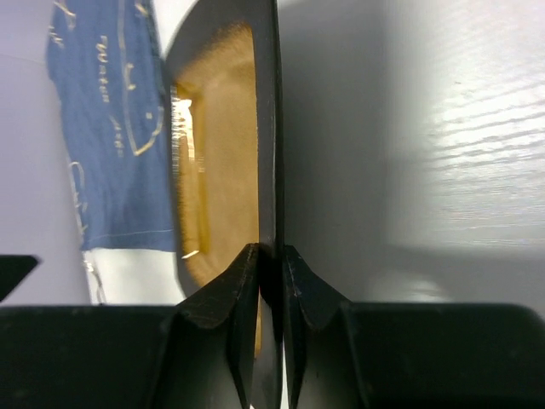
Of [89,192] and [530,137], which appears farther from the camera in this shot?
[89,192]

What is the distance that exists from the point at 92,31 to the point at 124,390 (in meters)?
0.542

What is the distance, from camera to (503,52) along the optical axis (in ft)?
0.348

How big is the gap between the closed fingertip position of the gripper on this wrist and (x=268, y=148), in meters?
0.046

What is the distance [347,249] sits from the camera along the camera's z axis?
0.166 m

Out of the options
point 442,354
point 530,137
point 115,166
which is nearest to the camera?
point 442,354

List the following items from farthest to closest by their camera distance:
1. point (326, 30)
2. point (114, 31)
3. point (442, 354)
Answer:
point (114, 31) > point (326, 30) > point (442, 354)

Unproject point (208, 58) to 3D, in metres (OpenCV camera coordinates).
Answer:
(-0.038, -0.089, 0.204)

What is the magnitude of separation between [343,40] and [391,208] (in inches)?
3.11

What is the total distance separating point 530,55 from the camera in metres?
0.101

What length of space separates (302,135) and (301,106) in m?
0.016

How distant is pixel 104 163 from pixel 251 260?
1.493 feet

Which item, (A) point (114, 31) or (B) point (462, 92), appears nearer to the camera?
(B) point (462, 92)

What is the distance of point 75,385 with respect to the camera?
2.9 centimetres

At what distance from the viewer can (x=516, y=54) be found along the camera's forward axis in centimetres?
10.4

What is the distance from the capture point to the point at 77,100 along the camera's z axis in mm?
576

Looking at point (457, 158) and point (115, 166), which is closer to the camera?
point (457, 158)

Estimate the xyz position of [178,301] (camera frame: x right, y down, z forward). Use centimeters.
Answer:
(-9.3, 10.0, 34.0)

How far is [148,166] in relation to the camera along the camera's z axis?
1.143ft

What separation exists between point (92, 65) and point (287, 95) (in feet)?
1.342

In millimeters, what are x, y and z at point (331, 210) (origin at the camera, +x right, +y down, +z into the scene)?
(31, 4, 170)

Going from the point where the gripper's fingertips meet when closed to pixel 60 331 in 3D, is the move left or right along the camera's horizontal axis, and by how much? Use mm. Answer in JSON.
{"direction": "left", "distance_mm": 21}

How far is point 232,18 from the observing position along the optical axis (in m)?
0.159

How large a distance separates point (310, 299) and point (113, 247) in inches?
17.74

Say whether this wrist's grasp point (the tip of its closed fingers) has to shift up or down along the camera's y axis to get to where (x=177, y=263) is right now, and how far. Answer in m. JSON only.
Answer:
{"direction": "down", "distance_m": 0.032}

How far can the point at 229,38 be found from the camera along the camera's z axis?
17.3 centimetres

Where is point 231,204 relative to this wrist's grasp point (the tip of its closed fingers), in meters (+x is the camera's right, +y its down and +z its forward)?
(-0.026, -0.020, 0.075)
